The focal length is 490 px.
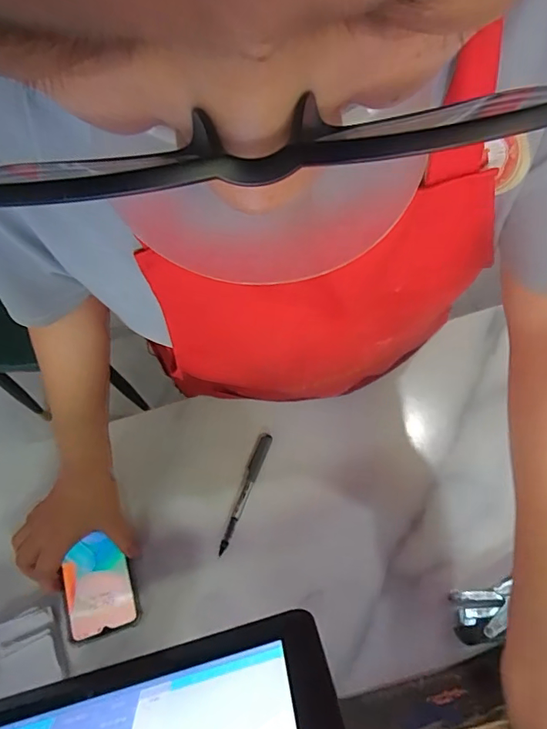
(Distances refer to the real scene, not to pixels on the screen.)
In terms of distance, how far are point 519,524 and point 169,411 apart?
412 millimetres

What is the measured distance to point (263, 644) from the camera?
386 millimetres

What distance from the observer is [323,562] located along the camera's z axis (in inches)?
22.11

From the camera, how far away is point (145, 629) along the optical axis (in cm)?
52.7

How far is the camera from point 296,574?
0.56 metres

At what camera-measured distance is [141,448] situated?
0.60m

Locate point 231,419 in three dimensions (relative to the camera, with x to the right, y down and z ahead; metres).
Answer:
(-0.053, 0.069, 0.620)

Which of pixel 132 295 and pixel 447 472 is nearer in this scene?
pixel 132 295

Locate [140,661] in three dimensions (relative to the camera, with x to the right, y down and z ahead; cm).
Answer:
(-10.9, 24.4, 40.5)

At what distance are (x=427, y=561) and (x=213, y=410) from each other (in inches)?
12.03

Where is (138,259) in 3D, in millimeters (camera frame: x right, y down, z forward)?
(-83, -65, 303)

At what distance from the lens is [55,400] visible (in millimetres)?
488

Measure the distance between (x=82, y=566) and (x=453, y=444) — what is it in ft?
1.47

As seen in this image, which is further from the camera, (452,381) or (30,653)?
(452,381)

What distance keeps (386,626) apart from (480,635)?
0.311 ft

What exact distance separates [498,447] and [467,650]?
0.756ft

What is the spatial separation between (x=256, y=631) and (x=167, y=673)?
74 millimetres

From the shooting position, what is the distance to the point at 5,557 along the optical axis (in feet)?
1.89

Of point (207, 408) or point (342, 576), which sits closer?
point (342, 576)

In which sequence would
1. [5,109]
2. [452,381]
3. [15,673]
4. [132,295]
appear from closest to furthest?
[5,109] < [132,295] < [15,673] < [452,381]

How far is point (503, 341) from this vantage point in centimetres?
65.9

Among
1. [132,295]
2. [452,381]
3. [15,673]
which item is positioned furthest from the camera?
[452,381]

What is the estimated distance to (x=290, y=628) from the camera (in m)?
0.39
